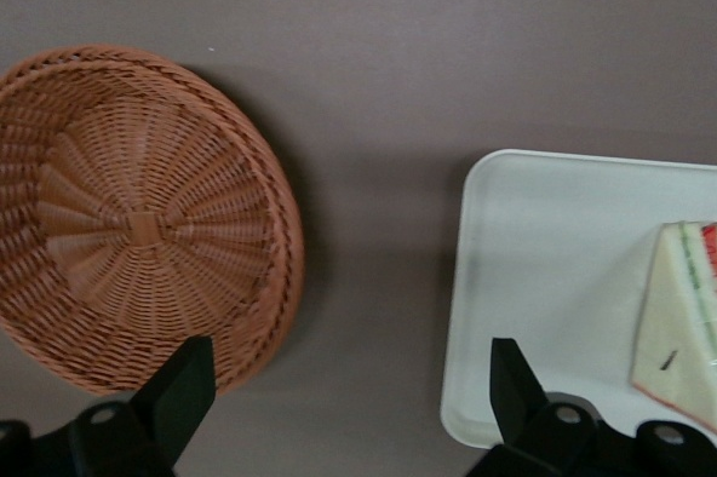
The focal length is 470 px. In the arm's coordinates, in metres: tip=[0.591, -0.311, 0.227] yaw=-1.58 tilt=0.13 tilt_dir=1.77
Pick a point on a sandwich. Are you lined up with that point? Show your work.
Sandwich: at (697, 320)
Spot straight below the gripper: (408, 204)
Gap right in the image ≈ 0.206 m
Gap up in the image ≈ -0.068 m
Image right, in the arm's axes = (cos(yaw), sin(yaw)) = (cos(-1.58), sin(-1.58)) = (-0.009, -1.000)
Image up, in the arm's axes = (-sin(yaw), cos(yaw)) = (1.000, -0.009)
Move = gap right * image right + gap up * image up = 0.206 * (-0.009, -1.000) + (-0.068) * (1.000, -0.009) = (-0.070, -0.205) m
Goal = tip + move = (0.591, -0.311) + (-0.070, -0.205) = (0.521, -0.516) m
Distance to move = sqrt((-0.070)^2 + (-0.205)^2) = 0.217 m
Lined up (within 0.02 m)? 0.217 >= 0.02, so no
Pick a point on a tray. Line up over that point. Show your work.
Tray: at (546, 260)
Spot straight below the gripper: (408, 204)
Gap right in the image ≈ 0.112 m
Gap up in the image ≈ -0.045 m
Image right, in the arm's axes = (cos(yaw), sin(yaw)) = (cos(-1.58), sin(-1.58)) = (-0.009, -1.000)
Image up, in the arm's axes = (-sin(yaw), cos(yaw)) = (1.000, -0.009)
Move = gap right * image right + gap up * image up = 0.112 * (-0.009, -1.000) + (-0.045) * (1.000, -0.009) = (-0.046, -0.112) m
Goal = tip + move = (0.591, -0.311) + (-0.046, -0.112) = (0.545, -0.423) m
Distance to move = sqrt((-0.046)^2 + (-0.112)^2) = 0.121 m
Already lined up (within 0.02 m)? 0.121 >= 0.02, so no
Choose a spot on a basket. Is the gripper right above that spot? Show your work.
Basket: at (132, 212)
Spot straight below the gripper: (408, 204)
Gap right in the image ≈ -0.234 m
Gap up in the image ≈ -0.008 m
Image right, in the arm's axes = (cos(yaw), sin(yaw)) = (cos(-1.58), sin(-1.58)) = (-0.009, -1.000)
Image up, in the arm's axes = (-sin(yaw), cos(yaw)) = (1.000, -0.009)
Move = gap right * image right + gap up * image up = -0.234 * (-0.009, -1.000) + (-0.008) * (1.000, -0.009) = (-0.006, 0.234) m
Goal = tip + move = (0.591, -0.311) + (-0.006, 0.234) = (0.585, -0.077) m
Distance to move = sqrt((-0.006)^2 + 0.234^2) = 0.234 m
Lined up (within 0.02 m)? 0.234 >= 0.02, so no
